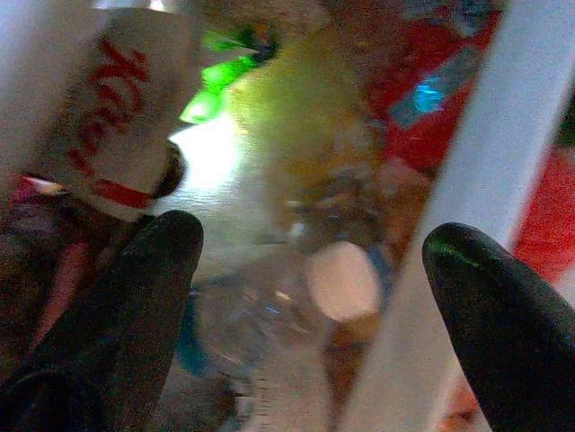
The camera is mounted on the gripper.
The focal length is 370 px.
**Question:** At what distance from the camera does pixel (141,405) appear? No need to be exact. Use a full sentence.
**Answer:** Pixel (141,405) lies at roughly 7 centimetres from the camera.

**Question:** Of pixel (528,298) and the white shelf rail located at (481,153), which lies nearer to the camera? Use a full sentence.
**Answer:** Of the white shelf rail located at (481,153) and pixel (528,298), the one nearer the lens is pixel (528,298).

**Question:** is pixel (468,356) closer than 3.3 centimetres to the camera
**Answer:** no

